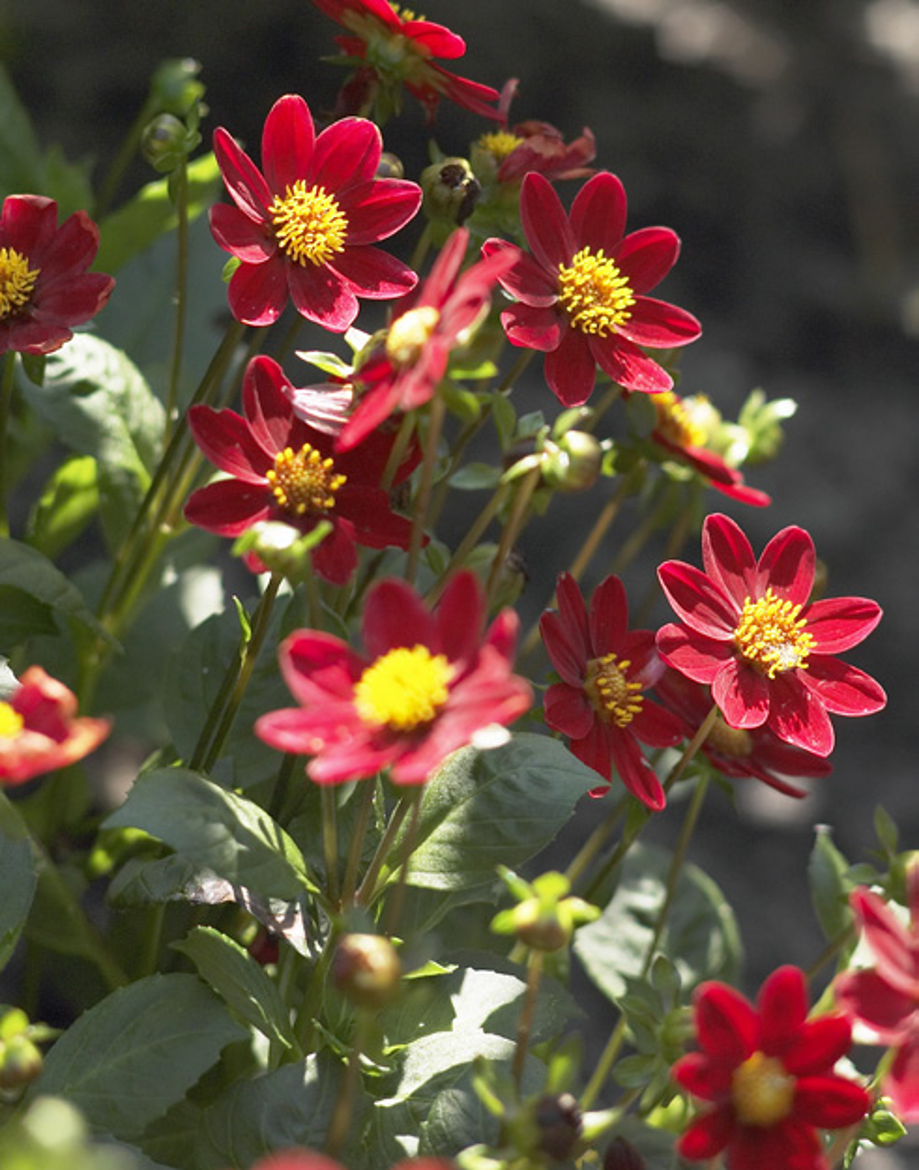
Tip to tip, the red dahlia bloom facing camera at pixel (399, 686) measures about 71 mm.
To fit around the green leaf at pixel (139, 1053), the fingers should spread 38 mm.
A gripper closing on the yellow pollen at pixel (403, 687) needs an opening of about 27 mm.
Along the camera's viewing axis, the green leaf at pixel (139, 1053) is 665 mm out.
